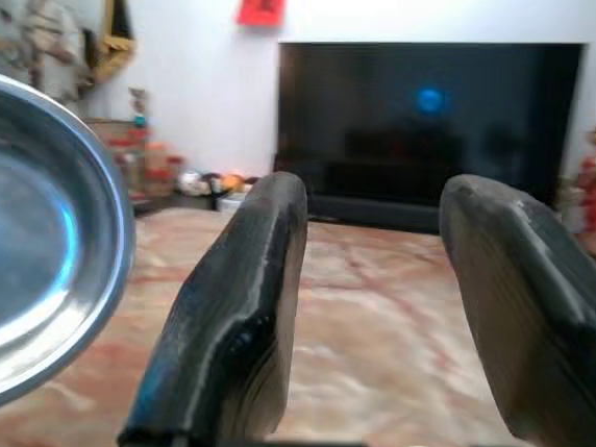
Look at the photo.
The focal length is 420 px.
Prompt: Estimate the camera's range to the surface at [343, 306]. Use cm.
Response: 53.0 centimetres

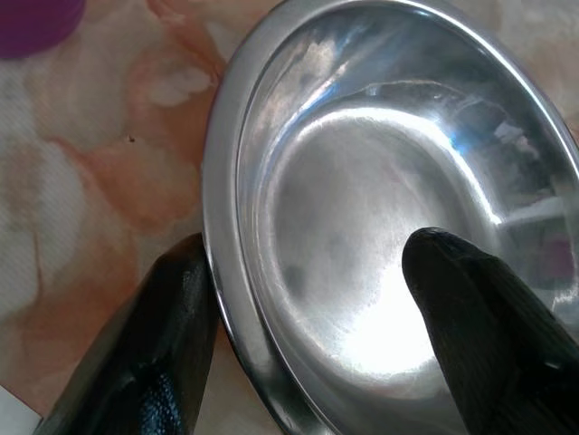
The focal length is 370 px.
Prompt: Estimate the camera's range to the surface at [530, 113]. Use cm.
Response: 15.2 centimetres

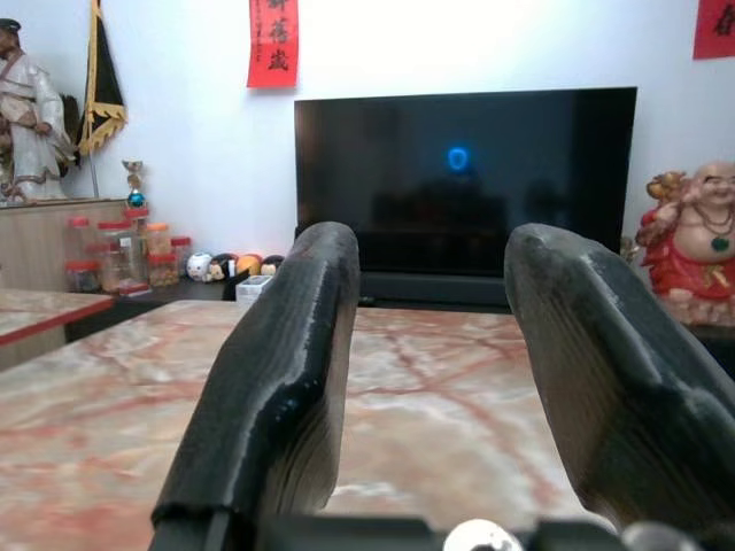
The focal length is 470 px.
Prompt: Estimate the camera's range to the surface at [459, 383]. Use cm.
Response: 52.6 centimetres

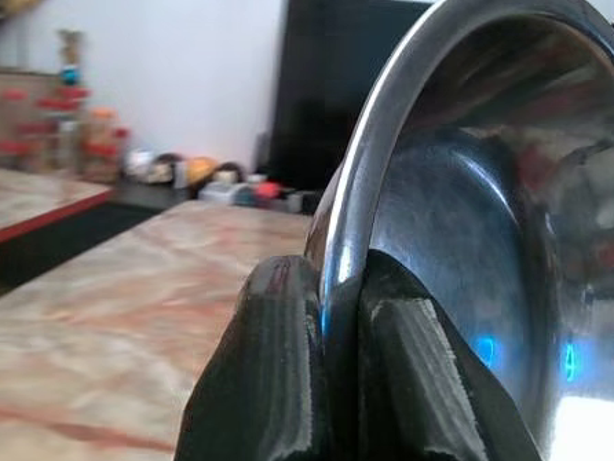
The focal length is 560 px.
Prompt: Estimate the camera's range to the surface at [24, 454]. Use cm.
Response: 34.3 centimetres

